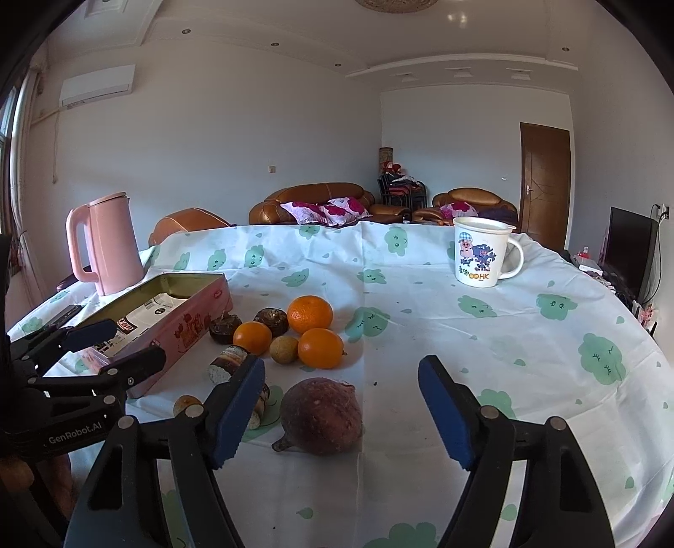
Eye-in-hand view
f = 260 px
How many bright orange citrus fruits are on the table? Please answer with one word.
Three
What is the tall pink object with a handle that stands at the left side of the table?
It is a pink pitcher.
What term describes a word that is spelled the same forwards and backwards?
A palindrome
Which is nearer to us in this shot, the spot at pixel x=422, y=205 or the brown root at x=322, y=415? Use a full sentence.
Between the spot at pixel x=422, y=205 and the brown root at x=322, y=415, the one more in the foreground is the brown root at x=322, y=415.
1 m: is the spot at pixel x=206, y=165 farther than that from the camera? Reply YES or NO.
YES
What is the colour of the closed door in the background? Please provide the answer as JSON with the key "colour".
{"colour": "brown"}
